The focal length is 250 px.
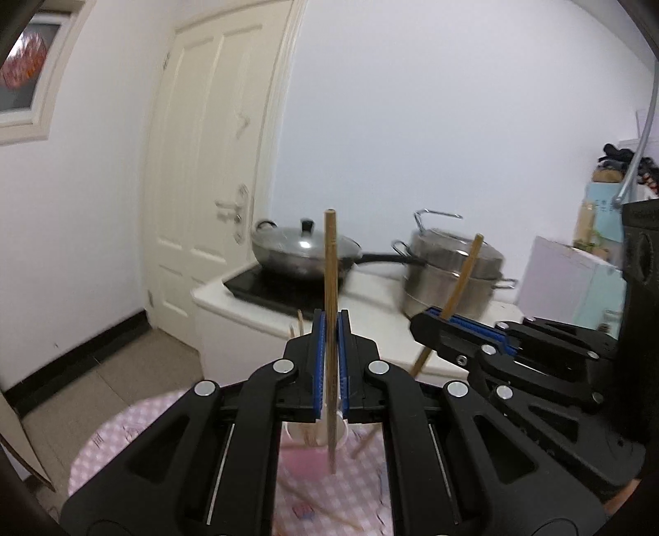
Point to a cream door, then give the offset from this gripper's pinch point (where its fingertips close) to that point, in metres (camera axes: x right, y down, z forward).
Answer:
[214,173], offset (-0.537, -0.404, 0.912)

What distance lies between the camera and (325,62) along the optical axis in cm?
80.3

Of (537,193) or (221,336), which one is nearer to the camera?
(221,336)

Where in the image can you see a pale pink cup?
(315, 433)

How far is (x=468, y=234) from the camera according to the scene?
0.840m

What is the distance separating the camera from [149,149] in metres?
1.123

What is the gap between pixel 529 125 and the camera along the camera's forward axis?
0.663 meters

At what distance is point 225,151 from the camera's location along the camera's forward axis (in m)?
1.002

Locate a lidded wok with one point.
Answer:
[305, 252]

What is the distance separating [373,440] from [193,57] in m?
1.727

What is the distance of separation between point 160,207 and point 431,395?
5.030 feet

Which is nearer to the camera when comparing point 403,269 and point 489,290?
point 489,290

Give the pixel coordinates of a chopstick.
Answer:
(330, 264)

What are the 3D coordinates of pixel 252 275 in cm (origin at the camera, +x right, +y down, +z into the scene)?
(-22.1, 5.8, 68.7)

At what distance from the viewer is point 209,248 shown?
1.149 metres

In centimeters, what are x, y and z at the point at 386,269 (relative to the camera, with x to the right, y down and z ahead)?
(20.7, 5.9, 95.6)

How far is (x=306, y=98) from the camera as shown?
33.95 inches

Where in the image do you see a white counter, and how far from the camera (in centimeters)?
(371, 313), 66.6 centimeters

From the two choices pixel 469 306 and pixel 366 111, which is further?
pixel 366 111

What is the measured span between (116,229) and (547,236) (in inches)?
86.80

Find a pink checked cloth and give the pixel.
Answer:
(120, 437)

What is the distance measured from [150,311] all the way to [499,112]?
224.0 centimetres

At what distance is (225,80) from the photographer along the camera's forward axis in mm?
918
